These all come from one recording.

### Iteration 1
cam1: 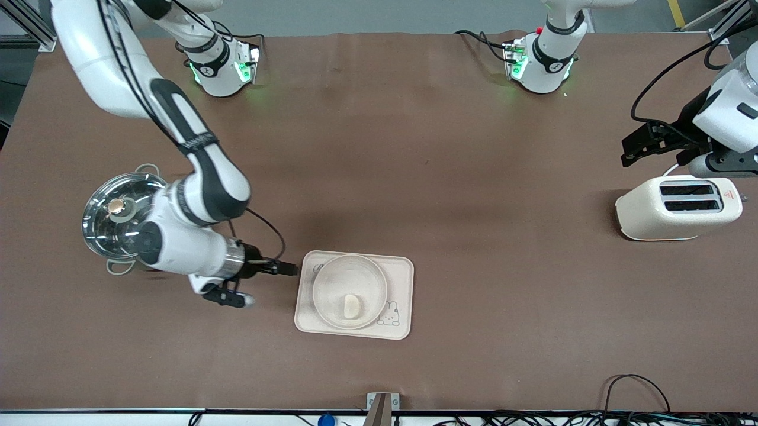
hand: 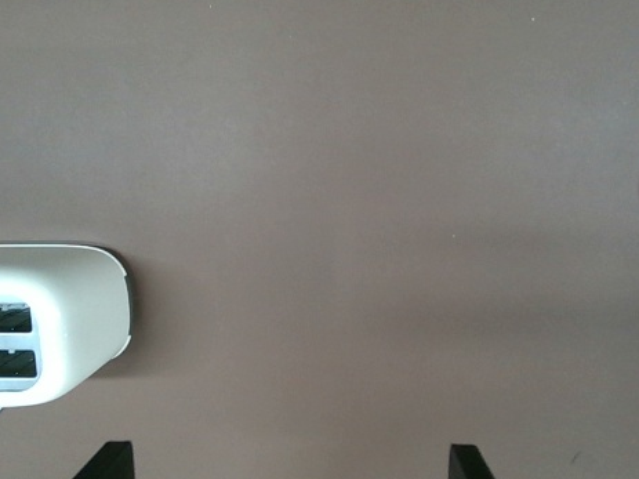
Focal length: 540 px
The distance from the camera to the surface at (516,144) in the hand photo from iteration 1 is 59.7 centimeters.

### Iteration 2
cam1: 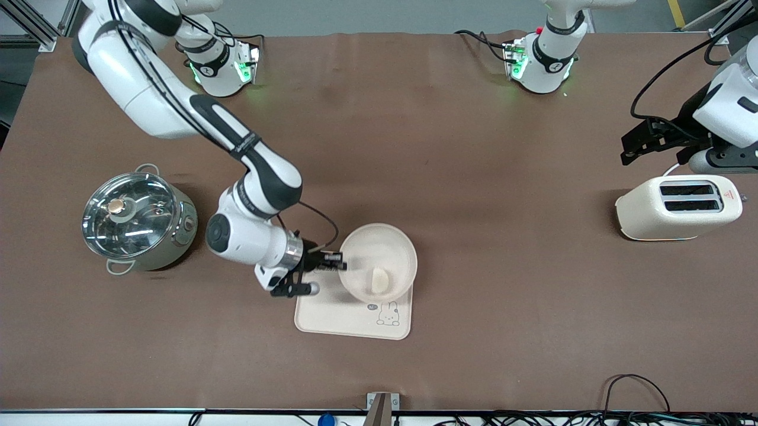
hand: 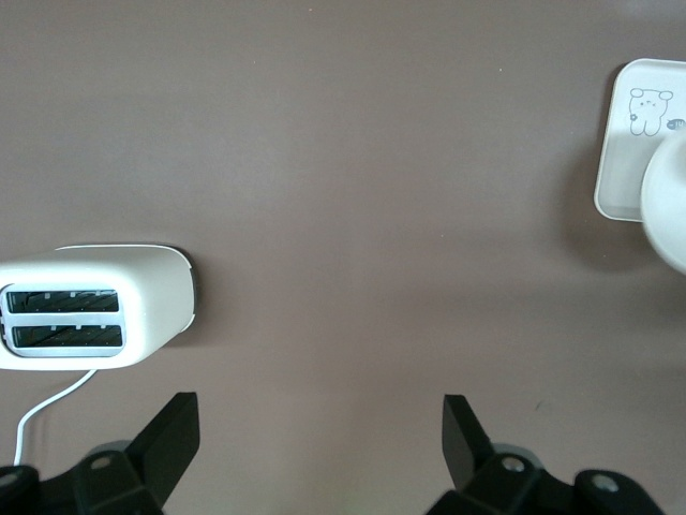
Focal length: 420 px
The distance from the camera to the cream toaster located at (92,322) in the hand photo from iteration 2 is 49.0 centimeters.
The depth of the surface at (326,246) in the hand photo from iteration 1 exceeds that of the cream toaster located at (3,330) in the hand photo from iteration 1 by 12.2 centimeters.
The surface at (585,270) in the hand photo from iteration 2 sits 62.5 centimeters from the camera.
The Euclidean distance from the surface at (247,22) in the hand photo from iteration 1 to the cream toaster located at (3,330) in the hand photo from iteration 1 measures 39.4 centimeters.
